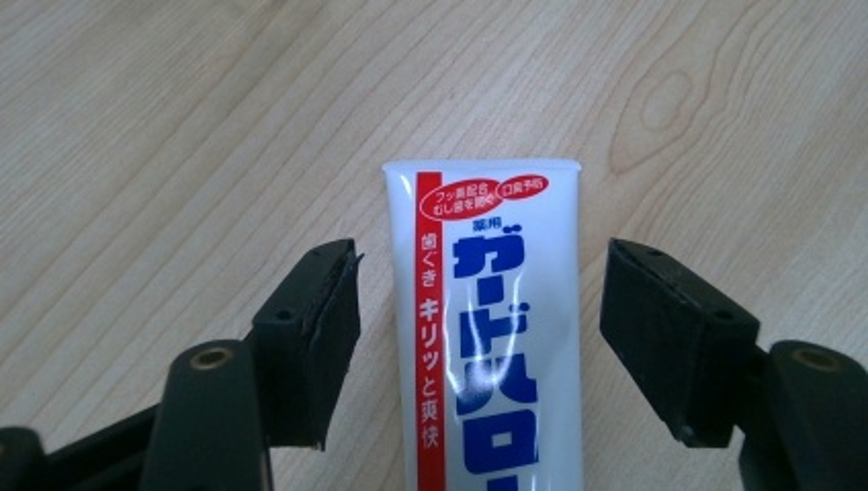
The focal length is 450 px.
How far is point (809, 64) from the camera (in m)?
0.151
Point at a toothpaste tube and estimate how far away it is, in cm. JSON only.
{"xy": [484, 213], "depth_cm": 12.9}
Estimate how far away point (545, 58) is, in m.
0.154
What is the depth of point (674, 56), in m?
0.153
